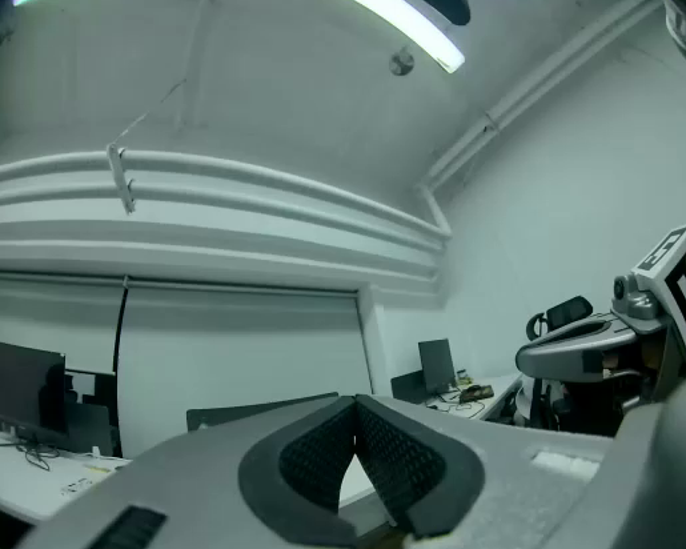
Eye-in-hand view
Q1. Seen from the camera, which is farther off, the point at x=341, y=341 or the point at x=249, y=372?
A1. I'd go with the point at x=341, y=341.

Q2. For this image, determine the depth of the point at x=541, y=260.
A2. I'd estimate 128 centimeters.

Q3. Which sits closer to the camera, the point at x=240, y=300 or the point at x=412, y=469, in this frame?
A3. The point at x=412, y=469.

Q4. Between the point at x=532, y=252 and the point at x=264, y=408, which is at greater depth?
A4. The point at x=532, y=252 is farther.

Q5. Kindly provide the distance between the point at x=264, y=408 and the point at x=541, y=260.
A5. Approximately 228 centimeters.

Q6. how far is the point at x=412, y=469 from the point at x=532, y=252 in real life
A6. Looks like 210 centimeters.

